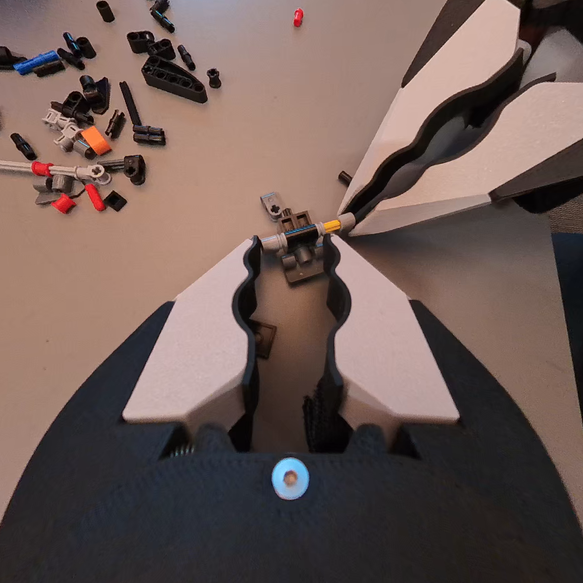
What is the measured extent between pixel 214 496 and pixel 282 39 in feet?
0.799

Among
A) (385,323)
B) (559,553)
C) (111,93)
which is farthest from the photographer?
(111,93)

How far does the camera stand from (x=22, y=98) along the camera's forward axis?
0.166 metres

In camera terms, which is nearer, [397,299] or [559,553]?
[559,553]

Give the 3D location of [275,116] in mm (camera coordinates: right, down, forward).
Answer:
(-9, -108, 176)

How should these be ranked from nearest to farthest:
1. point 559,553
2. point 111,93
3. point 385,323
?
point 559,553 < point 385,323 < point 111,93

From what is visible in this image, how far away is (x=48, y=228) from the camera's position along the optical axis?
0.503 feet

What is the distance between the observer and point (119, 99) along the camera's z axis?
0.562 feet

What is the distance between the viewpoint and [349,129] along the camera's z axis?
17.8 centimetres

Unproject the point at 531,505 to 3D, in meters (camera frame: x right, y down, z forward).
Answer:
(0.040, 0.035, 0.052)

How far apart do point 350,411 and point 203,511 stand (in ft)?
0.120

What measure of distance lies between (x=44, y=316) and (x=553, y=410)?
25.3 centimetres

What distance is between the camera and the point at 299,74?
18.4 cm

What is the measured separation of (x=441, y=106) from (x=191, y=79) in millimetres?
141

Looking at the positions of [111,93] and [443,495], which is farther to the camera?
[111,93]

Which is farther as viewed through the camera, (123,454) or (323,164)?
(323,164)

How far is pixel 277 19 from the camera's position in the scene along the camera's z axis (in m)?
0.191

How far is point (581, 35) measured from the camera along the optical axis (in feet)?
0.325

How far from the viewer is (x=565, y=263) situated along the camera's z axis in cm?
28.4

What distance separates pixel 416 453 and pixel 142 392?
58 mm

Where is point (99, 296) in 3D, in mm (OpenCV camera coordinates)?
(-94, 2, 149)

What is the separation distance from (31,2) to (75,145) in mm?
122

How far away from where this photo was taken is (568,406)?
154 millimetres
